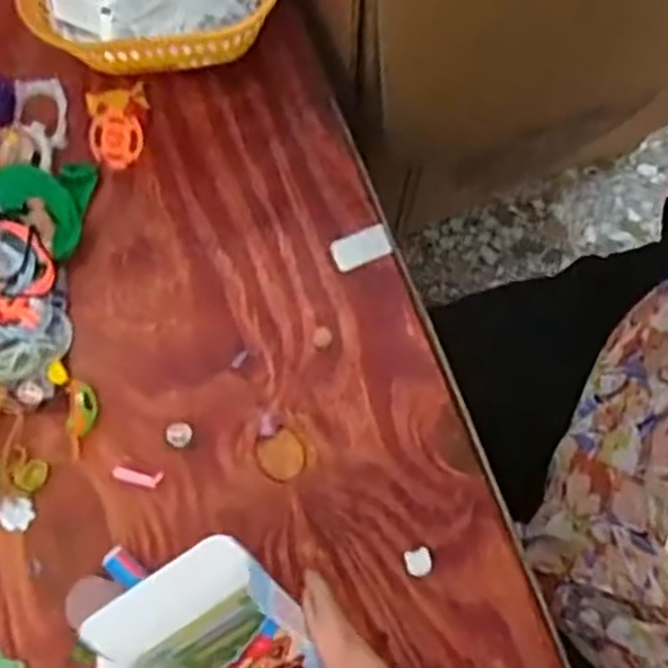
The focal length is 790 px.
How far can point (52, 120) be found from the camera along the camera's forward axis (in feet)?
1.504

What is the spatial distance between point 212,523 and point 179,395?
0.220ft

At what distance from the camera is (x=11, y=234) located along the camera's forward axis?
0.414m

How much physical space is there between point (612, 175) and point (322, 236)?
796mm

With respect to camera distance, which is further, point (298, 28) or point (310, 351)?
point (298, 28)

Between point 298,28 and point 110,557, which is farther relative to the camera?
point 298,28

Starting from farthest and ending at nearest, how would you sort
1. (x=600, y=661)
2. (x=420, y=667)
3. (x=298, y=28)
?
(x=298, y=28) > (x=600, y=661) > (x=420, y=667)

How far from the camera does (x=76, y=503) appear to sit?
398mm

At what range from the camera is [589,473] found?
41.2 centimetres

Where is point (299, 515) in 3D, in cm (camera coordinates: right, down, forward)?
(-1.7, 9.1, 39.5)

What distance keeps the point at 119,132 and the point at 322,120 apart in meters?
0.114

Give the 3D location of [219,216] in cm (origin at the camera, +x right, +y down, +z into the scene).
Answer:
(-6.3, -6.5, 43.3)

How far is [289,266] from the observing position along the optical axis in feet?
1.401

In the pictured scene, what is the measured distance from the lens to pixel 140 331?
41.8 cm

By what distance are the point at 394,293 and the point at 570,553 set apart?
0.173 metres

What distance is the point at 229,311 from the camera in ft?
1.376

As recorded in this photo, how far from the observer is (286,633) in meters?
0.295

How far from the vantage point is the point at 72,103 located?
17.85 inches

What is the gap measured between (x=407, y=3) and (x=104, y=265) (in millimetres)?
207

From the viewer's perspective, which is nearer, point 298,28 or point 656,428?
point 656,428

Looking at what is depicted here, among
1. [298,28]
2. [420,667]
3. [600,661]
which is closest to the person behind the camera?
[420,667]

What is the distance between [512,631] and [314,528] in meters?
0.108

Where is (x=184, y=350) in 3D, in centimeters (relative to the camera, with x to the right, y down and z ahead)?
(-7.9, 0.9, 41.6)
